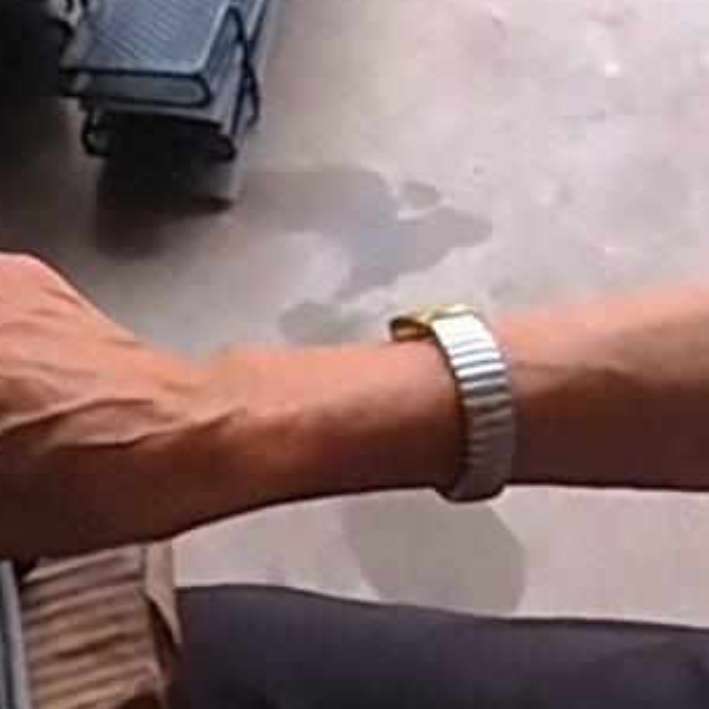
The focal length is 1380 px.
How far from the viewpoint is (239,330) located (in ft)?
4.359

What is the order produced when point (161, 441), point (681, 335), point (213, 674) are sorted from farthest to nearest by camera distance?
point (213, 674), point (681, 335), point (161, 441)

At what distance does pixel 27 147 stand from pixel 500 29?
52.7cm

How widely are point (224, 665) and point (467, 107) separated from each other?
36.49 inches

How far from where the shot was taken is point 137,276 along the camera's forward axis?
1.319 m

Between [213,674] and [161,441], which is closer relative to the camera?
[161,441]

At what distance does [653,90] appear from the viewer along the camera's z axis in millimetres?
1436

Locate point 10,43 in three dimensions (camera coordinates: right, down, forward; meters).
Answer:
(-0.332, -0.299, 1.320)

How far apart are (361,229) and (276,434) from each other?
0.960 metres

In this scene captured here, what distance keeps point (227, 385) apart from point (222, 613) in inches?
9.87

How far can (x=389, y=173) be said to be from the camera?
4.533ft

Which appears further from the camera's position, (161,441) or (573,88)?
(573,88)

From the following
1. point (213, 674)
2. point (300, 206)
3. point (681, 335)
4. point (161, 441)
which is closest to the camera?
point (161, 441)

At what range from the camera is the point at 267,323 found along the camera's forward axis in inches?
52.38

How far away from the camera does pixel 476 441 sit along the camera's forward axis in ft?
1.281

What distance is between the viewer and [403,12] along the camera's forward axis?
4.939ft

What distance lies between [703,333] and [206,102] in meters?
0.922

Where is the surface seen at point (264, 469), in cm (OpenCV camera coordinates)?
(-2.3, 3.0, 37.3)

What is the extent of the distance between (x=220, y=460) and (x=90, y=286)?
101.0 centimetres

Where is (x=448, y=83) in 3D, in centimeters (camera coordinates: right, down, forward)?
(10.0, -28.7, 144.3)

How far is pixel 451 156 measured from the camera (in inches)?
54.68

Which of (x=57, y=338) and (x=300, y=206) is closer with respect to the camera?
(x=57, y=338)

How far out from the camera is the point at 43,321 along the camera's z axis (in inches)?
14.87
